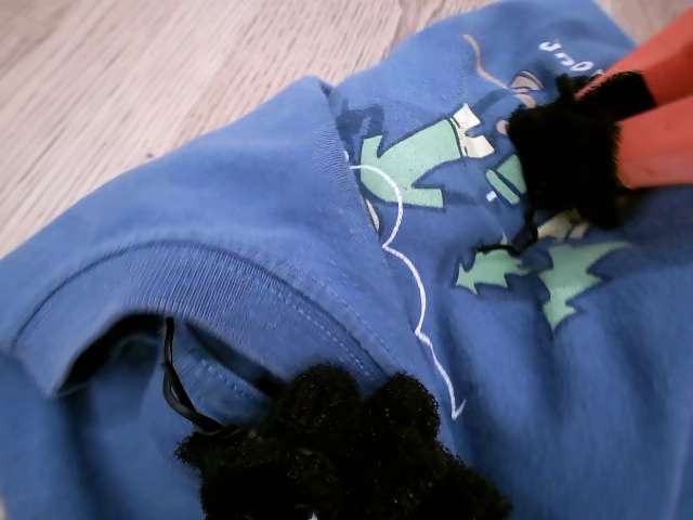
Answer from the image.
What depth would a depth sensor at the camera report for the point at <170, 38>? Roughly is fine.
In camera coordinates, the point at <170, 38> has a depth of 0.17 metres.
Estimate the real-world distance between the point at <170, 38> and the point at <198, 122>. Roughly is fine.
The estimated distance from the point at <198, 122> to the point at <170, 38> is 0.05 metres.
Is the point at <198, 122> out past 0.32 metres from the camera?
No.
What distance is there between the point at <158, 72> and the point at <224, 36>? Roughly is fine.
Going straight from the point at <158, 72> to the point at <224, 36> covers 0.04 metres.
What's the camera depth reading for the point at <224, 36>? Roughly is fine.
The point at <224, 36> has a depth from the camera of 0.18 metres.
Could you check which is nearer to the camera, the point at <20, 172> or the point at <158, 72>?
The point at <20, 172> and the point at <158, 72> differ in depth, and the closer of them is the point at <20, 172>.
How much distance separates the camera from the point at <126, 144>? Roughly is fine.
The point at <126, 144> lies at roughly 0.15 metres from the camera.
